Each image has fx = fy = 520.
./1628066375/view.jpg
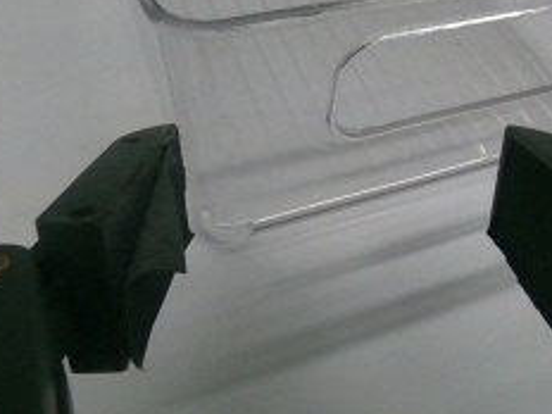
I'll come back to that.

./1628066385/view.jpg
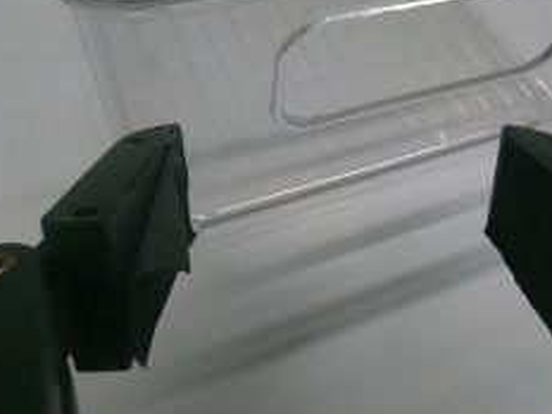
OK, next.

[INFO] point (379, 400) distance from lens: 133 mm
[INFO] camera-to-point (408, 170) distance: 170 mm
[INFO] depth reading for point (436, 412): 132 mm
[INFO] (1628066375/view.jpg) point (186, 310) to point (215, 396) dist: 25 mm
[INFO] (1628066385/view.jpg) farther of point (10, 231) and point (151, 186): point (10, 231)
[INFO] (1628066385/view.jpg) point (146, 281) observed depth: 87 mm
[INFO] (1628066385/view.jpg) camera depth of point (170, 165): 97 mm
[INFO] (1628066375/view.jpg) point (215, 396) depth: 137 mm
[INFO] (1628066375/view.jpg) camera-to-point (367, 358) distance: 142 mm
